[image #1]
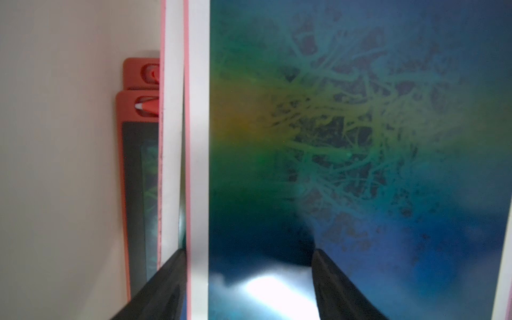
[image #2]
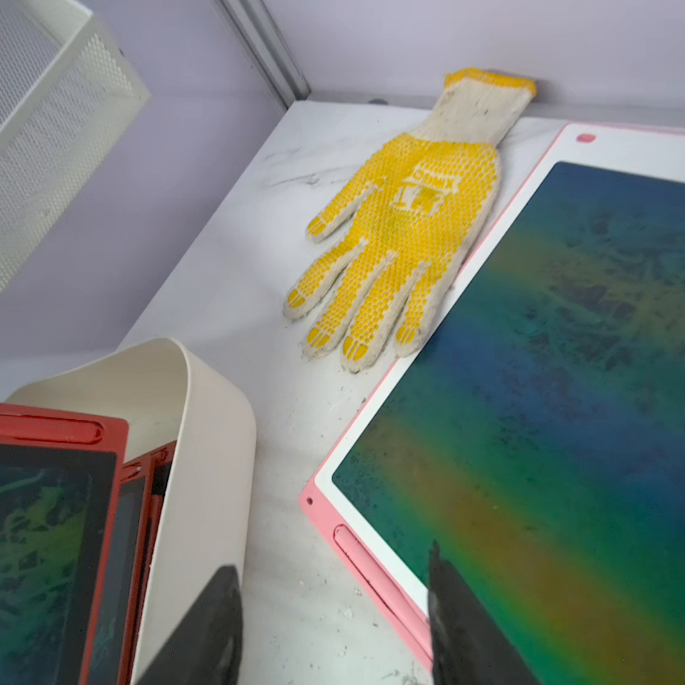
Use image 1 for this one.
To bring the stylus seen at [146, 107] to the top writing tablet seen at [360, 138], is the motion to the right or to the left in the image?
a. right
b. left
a. right
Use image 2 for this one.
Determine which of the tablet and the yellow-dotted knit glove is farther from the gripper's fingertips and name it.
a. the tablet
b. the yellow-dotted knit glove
b. the yellow-dotted knit glove
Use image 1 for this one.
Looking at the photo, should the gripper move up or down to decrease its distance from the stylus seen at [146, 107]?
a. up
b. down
a. up
